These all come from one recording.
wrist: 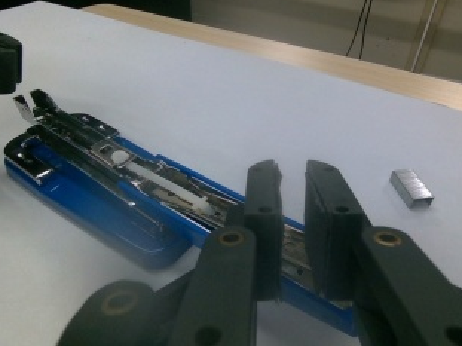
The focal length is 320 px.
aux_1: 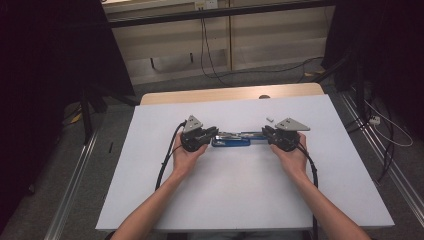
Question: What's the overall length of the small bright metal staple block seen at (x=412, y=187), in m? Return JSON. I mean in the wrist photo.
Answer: {"estimate_m": 0.024}

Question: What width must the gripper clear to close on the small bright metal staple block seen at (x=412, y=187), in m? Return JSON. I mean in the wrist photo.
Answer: {"estimate_m": 0.015}

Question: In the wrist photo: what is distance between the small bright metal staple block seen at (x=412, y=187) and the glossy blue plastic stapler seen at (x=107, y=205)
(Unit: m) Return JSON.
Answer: {"estimate_m": 0.161}

